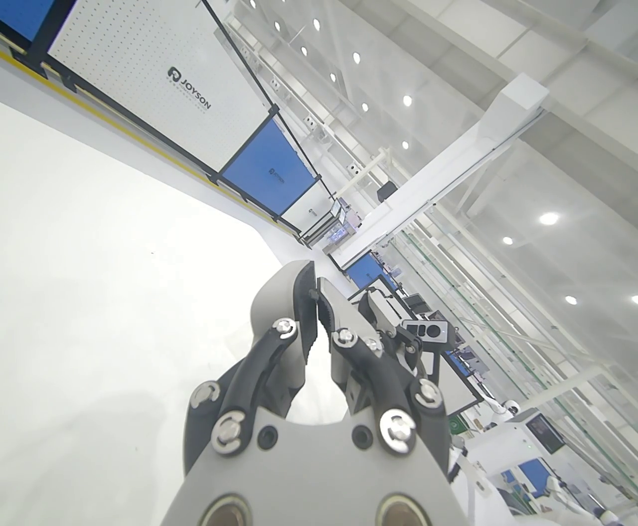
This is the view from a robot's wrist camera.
(1) distance from camera to point x=277, y=72? (Unit: feet) Return JSON.
Solution: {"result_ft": 15}
(2) Camera-to-point x=421, y=157 range? (Unit: feet) Return JSON.
Solution: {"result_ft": 13}
(3) Could you estimate how much farther point x=427, y=256 is from the camera than point x=410, y=119? (Unit: feet) Return JSON.
Solution: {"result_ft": 4}
(4) What is the distance between point x=137, y=235 and point x=427, y=256, measured point to point? (Unit: feet) Return JSON.
Solution: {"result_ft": 17}
